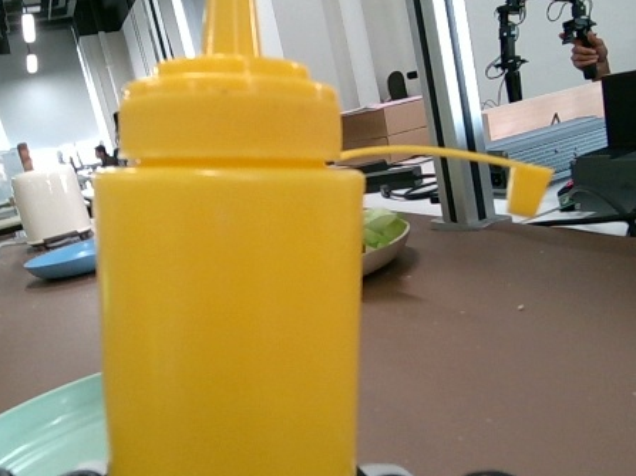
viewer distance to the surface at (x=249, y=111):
8 cm
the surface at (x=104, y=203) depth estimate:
8 cm
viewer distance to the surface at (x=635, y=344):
28 cm
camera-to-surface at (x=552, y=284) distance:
38 cm
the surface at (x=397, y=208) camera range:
78 cm
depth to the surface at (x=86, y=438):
28 cm
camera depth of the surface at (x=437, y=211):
70 cm
